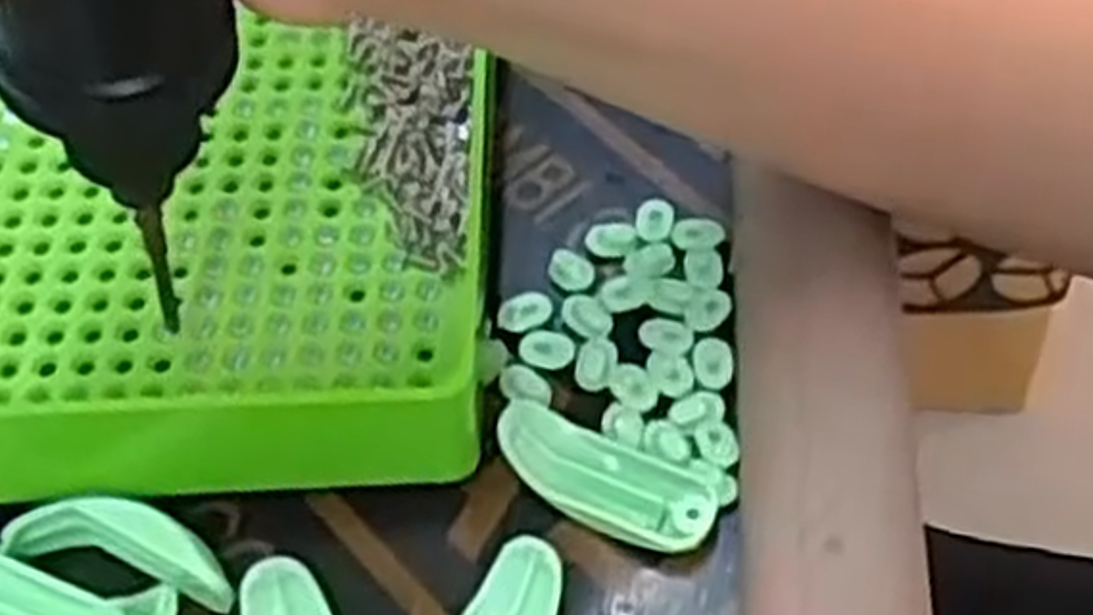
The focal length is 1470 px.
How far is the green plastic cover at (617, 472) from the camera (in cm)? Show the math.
Opposite edges: (496, 435), (714, 530)
Physical size ≈ 4.3 cm
Size in the image = √((714 − 496)² + (530 − 435)²) = 238 px
Distance from the camera = focal length × physical size ÷ size in the image = 1470 × 4.3 ÷ 238 = 26.6 cm
